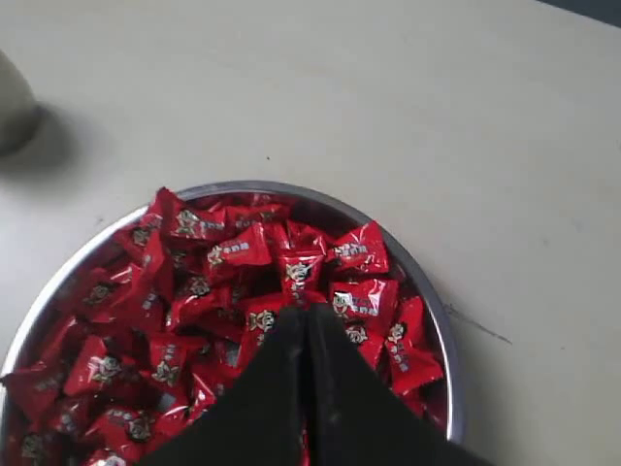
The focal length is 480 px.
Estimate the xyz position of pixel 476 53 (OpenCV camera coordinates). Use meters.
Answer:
(0.136, -0.129, 0.391)

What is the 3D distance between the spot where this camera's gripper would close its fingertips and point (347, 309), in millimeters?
142

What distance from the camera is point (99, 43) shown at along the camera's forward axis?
0.41 m

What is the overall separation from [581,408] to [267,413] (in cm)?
25.6

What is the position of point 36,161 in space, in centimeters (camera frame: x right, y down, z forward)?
(-20.1, -3.7, 35.5)

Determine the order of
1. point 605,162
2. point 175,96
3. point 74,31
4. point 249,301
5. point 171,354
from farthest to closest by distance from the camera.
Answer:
1. point 74,31
2. point 175,96
3. point 605,162
4. point 249,301
5. point 171,354

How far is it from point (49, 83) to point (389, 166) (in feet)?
0.93

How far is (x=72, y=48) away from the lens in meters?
0.41

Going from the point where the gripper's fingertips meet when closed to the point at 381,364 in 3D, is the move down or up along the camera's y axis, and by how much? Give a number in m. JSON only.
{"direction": "down", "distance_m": 0.050}

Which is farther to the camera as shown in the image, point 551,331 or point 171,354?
point 551,331

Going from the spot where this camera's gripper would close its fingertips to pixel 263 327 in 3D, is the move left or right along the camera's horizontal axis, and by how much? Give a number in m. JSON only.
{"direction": "left", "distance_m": 0.026}

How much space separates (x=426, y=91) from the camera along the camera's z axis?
1.229ft

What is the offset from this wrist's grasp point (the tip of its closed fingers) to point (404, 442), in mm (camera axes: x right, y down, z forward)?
(13, -2, -56)

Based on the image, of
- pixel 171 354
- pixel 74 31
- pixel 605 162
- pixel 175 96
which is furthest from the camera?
pixel 74 31

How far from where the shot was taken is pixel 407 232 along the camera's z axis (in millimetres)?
316

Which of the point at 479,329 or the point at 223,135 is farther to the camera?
the point at 223,135

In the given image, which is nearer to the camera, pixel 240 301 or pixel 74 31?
pixel 240 301

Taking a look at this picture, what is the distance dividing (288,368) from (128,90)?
355 millimetres

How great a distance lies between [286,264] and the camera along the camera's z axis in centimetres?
27.4

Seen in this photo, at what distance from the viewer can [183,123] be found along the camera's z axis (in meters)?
0.37

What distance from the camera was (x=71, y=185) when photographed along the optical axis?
34.4 centimetres

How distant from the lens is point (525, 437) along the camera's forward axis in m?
0.26

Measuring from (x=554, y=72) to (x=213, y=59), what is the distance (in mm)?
273

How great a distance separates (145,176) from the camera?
34.6 cm

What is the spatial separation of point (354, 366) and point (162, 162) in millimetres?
296

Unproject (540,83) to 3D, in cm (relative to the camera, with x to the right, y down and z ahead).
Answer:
(17.9, -9.9, 37.3)

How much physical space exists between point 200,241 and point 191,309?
0.04 m
